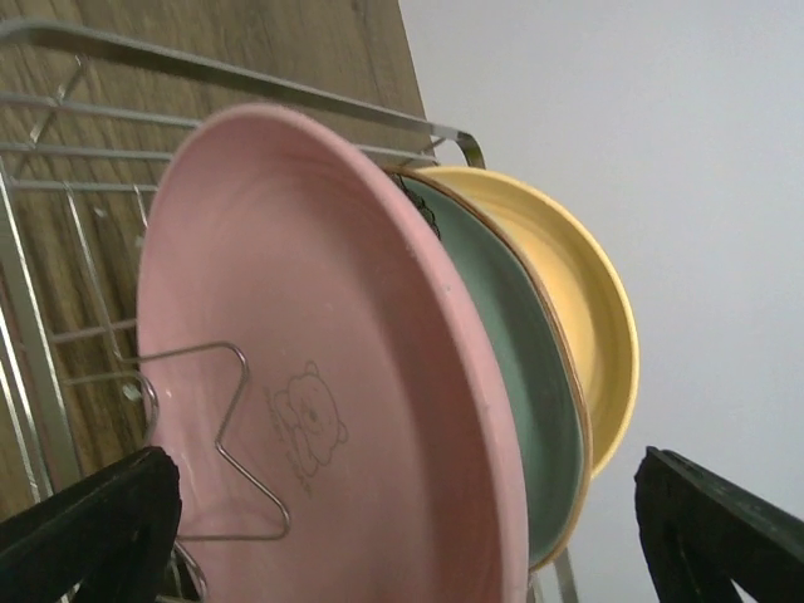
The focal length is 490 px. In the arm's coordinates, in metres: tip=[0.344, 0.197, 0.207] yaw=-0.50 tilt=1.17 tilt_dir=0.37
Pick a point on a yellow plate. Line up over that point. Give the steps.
Yellow plate: at (579, 277)
Going straight down, the gripper lands at: (10, 474)
Gap right in the image ≈ 0.153 m
Gap up in the image ≈ 0.095 m
Image right, in the arm's axes = (cos(yaw), sin(yaw)) = (cos(-0.50), sin(-0.50)) = (0.878, -0.479)
Image up, in the arm's axes = (-sin(yaw), cos(yaw)) = (0.479, 0.878)
Move = gap right × image right + gap up × image up = 0.153 × (0.878, -0.479) + 0.095 × (0.479, 0.878) = (0.180, 0.010) m
New position = tip + move = (0.344, 0.197) + (0.180, 0.010) = (0.524, 0.207) m
Length of the move = √(0.180² + 0.010²) = 0.180 m
Lined up before moving (within 0.02 m)? 0.180 ≥ 0.02, so no
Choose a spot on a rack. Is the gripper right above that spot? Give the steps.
Rack: at (79, 176)
Going straight down, the gripper lands at: (10, 474)
Gap right in the image ≈ -0.005 m (measured in the arm's xy plane; from this camera angle, the point appears right of the landing spot)
Gap up in the image ≈ 0.135 m
Image right, in the arm's axes = (cos(yaw), sin(yaw)) = (cos(-0.50), sin(-0.50)) = (0.878, -0.479)
Image up, in the arm's axes = (-sin(yaw), cos(yaw)) = (0.479, 0.878)
Move = gap right × image right + gap up × image up = -0.005 × (0.878, -0.479) + 0.135 × (0.479, 0.878) = (0.060, 0.121) m
New position = tip + move = (0.344, 0.197) + (0.060, 0.121) = (0.404, 0.318) m
Length of the move = √(0.060² + 0.121²) = 0.135 m
Lined up (within 0.02 m)? 0.135 ≥ 0.02, so no
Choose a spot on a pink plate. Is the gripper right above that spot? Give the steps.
Pink plate: at (285, 251)
Going straight down, the gripper lands at: (10, 474)
Gap right in the image ≈ 0.014 m
Gap up in the image ≈ 0.069 m
Image right, in the arm's axes = (cos(yaw), sin(yaw)) = (cos(-0.50), sin(-0.50)) = (0.878, -0.479)
Image up, in the arm's axes = (-sin(yaw), cos(yaw)) = (0.479, 0.878)
Move = gap right × image right + gap up × image up = 0.014 × (0.878, -0.479) + 0.069 × (0.479, 0.878) = (0.045, 0.054) m
New position = tip + move = (0.344, 0.197) + (0.045, 0.054) = (0.389, 0.251) m
Length of the move = √(0.045² + 0.054²) = 0.070 m
Lined up (within 0.02 m)? 0.070 ≥ 0.02, so no
